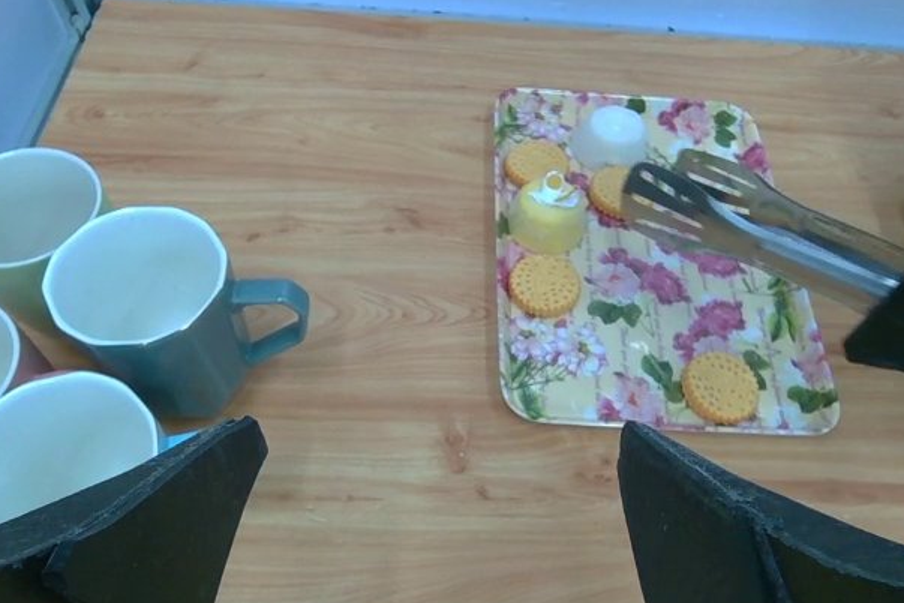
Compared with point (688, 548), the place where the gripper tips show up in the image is higher.
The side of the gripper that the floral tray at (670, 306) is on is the right.
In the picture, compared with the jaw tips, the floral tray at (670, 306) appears higher.
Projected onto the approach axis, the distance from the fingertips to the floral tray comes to 8.9 inches.
